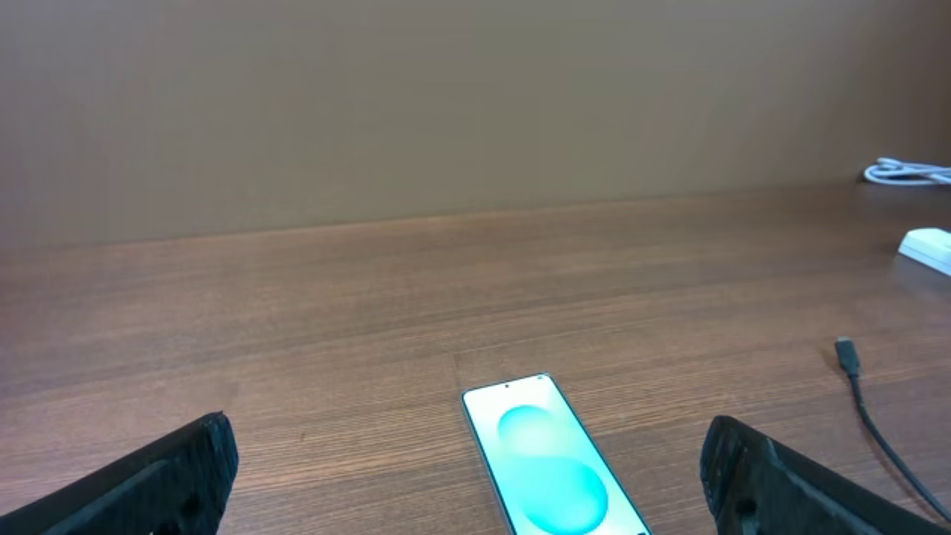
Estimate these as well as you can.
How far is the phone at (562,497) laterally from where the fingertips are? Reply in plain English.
Laterally, the phone at (562,497) lies away from the gripper tips by 0.049 meters to the right.
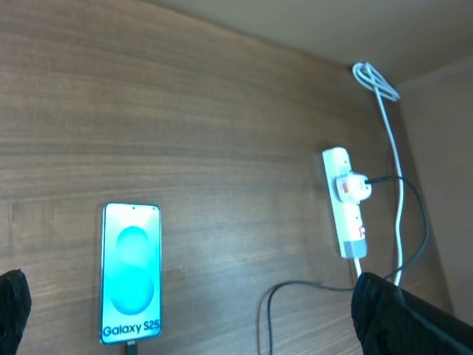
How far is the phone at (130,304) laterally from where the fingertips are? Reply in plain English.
Laterally, the phone at (130,304) lies away from the gripper tips by 0.070 meters to the left.
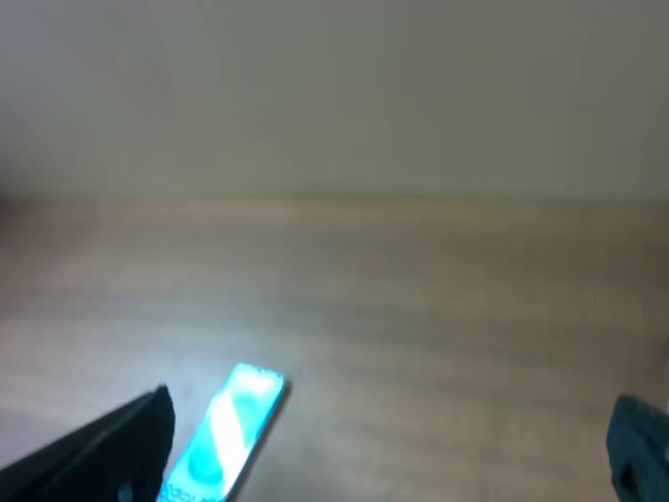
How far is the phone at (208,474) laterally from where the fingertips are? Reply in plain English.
Laterally, the phone at (208,474) lies away from the gripper tips by 0.175 meters to the left.
